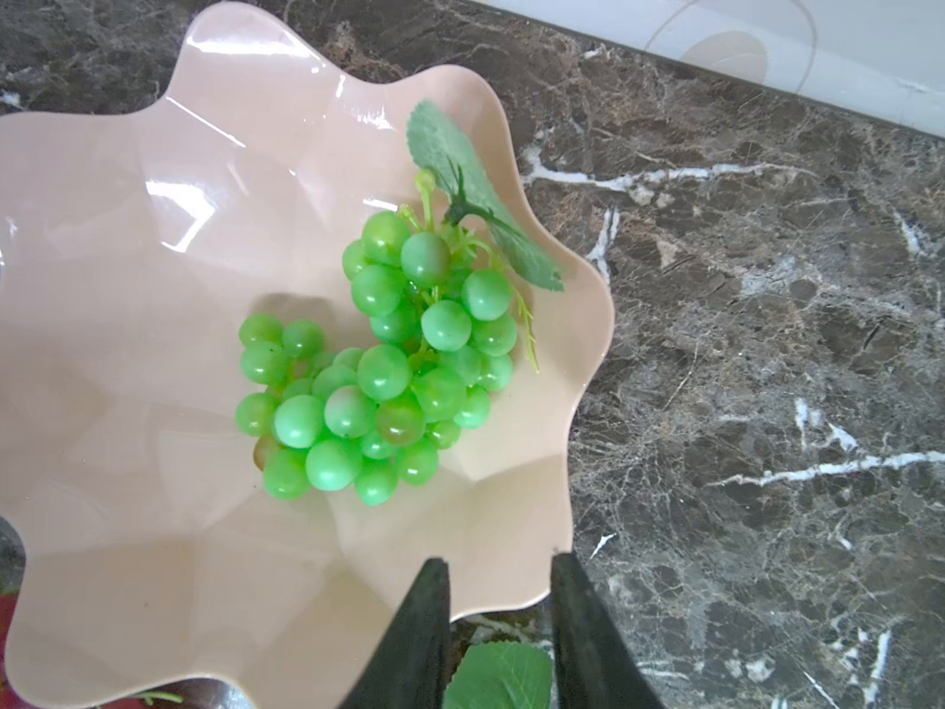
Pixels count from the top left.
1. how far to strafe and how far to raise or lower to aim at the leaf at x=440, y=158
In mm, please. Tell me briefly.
19 millimeters to the left and 81 millimeters up, roughly.
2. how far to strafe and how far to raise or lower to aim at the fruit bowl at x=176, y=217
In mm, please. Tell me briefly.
147 millimeters to the left and 57 millimeters up, roughly.
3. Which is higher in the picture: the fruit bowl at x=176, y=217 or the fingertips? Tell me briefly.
In the picture, the fruit bowl at x=176, y=217 appears higher than the fingertips.
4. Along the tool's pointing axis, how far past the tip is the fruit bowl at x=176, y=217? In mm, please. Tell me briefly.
128 millimeters along the approach axis.
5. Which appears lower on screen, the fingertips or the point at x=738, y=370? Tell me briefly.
In the camera image, the fingertips appear lower than the point at x=738, y=370.
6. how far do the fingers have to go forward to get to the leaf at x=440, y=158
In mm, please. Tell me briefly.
Around 88 millimeters to go.
